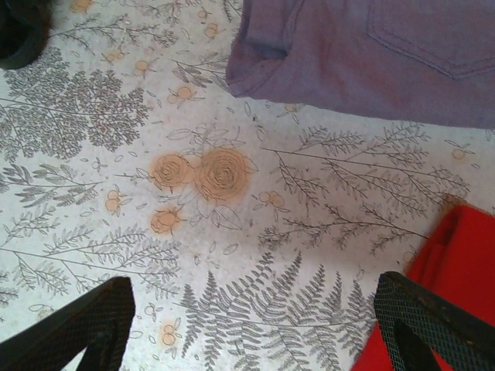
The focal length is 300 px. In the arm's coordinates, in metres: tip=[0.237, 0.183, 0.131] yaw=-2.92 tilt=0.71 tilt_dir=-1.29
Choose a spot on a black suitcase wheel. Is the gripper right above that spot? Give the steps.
Black suitcase wheel: at (19, 31)
Going straight down, the gripper lands at: (263, 274)
Error right in the image: about -0.192 m
Error up in the image: about 0.193 m
Image right, in the arm's axes = (cos(yaw), sin(yaw)) = (cos(-2.92), sin(-2.92)) = (-0.976, -0.220)
Image up, in the arm's axes = (-sin(yaw), cos(yaw)) = (0.220, -0.976)
Move = error right * image right + error up * image up = -0.192 * (-0.976, -0.220) + 0.193 * (0.220, -0.976) = (0.230, -0.146) m
Target = tip + move = (0.237, 0.183) + (0.230, -0.146) = (0.467, 0.037) m
Distance to move = sqrt(0.230^2 + (-0.146)^2) = 0.272 m
Lined up (within 0.02 m)? 0.272 >= 0.02, so no
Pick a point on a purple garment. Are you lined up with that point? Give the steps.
Purple garment: at (372, 54)
Going straight down, the gripper lands at: (263, 274)
Error right in the image: about 0.085 m
Error up in the image: about 0.155 m
Image right, in the arm's axes = (cos(yaw), sin(yaw)) = (cos(-2.92), sin(-2.92)) = (-0.976, -0.220)
Image up, in the arm's axes = (-sin(yaw), cos(yaw)) = (0.220, -0.976)
Move = error right * image right + error up * image up = 0.085 * (-0.976, -0.220) + 0.155 * (0.220, -0.976) = (-0.049, -0.170) m
Target = tip + move = (0.237, 0.183) + (-0.049, -0.170) = (0.188, 0.013) m
Distance to move = sqrt((-0.049)^2 + (-0.170)^2) = 0.177 m
Lined up (within 0.02 m)? 0.177 >= 0.02, so no
